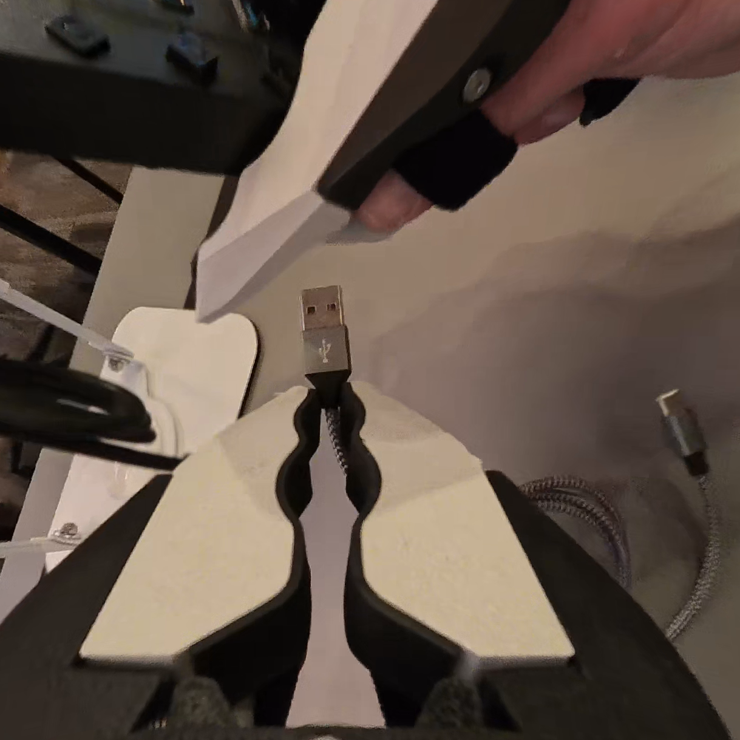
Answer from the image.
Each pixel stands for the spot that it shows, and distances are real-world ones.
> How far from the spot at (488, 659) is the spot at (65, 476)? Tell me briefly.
Estimated: 42.5 cm.
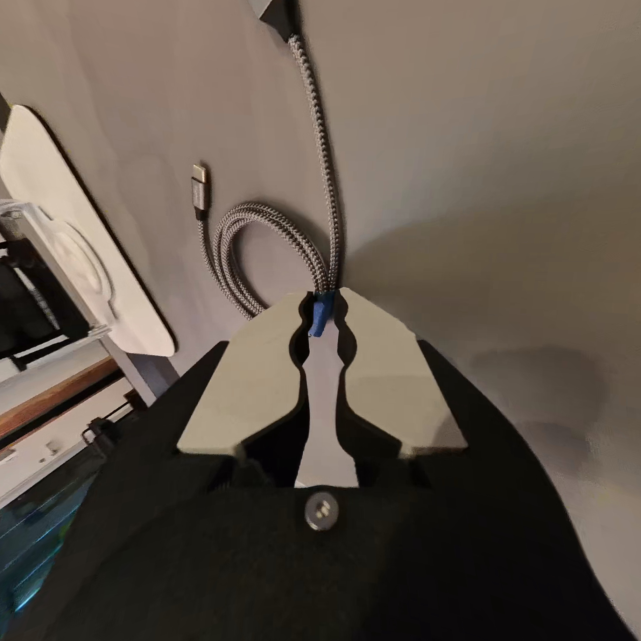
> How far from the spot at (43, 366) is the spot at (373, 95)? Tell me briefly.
Estimated: 398.8 cm.
